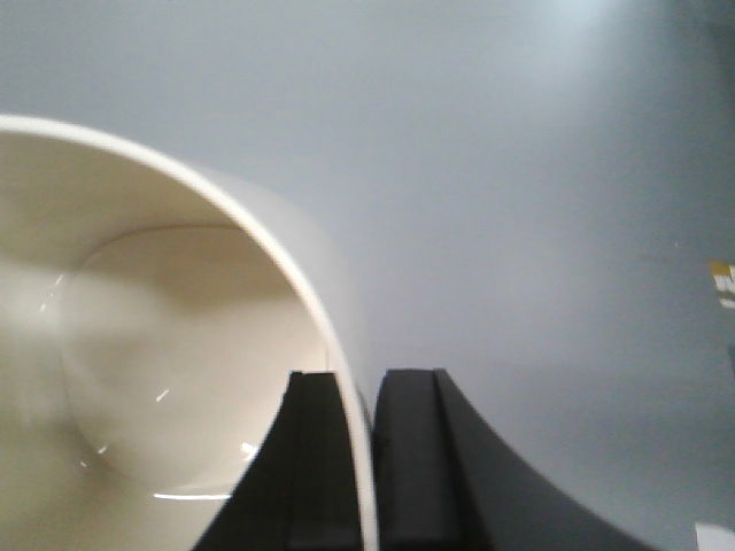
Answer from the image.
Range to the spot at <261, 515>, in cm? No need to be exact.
Approx. 7 cm
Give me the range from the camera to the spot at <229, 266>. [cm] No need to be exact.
Approx. 17 cm
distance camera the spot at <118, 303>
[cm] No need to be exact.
Approx. 17 cm
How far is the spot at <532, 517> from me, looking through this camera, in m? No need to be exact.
Approx. 0.07 m
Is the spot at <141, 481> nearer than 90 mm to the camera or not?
Nope
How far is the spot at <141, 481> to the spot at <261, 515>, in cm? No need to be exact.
Approx. 11 cm
